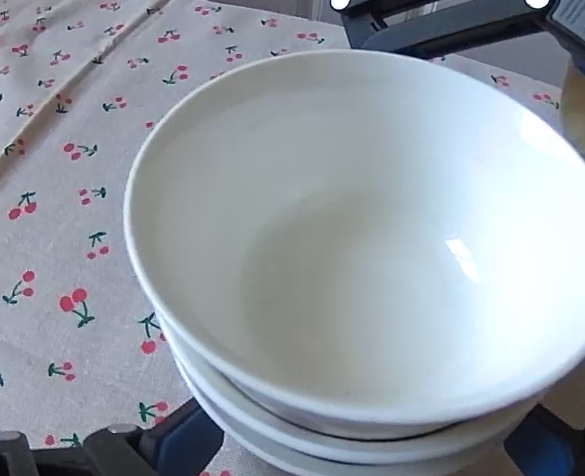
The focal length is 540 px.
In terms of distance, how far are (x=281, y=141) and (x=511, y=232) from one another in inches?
2.78

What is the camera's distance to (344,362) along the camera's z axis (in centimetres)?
13.9

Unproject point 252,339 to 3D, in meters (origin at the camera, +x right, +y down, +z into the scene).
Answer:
(-0.011, 0.026, 0.139)

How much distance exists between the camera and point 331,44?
32.2 centimetres

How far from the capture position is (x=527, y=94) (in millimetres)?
304

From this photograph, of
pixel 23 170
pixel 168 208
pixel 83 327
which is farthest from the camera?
pixel 23 170

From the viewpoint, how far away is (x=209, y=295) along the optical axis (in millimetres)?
134

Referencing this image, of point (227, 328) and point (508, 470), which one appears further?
point (508, 470)

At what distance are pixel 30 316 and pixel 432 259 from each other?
0.497 ft

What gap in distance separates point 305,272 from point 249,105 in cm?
5.0

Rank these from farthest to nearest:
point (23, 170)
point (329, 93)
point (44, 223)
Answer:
point (23, 170), point (44, 223), point (329, 93)

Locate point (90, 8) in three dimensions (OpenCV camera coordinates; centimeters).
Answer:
(-15.2, -16.7, 34.9)

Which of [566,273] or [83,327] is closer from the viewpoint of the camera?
[566,273]

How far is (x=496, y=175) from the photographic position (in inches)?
5.71

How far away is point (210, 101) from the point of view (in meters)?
0.14

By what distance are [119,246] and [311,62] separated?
0.378 feet

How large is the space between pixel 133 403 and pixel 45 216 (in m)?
0.10

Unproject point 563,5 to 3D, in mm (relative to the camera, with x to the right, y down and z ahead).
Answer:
(77, -71, 133)

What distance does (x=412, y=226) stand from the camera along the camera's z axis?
16.1 centimetres

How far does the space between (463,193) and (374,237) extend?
30mm

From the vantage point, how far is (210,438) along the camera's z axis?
0.12 meters

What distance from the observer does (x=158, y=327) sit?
0.19 meters

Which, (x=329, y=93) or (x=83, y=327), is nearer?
(x=329, y=93)
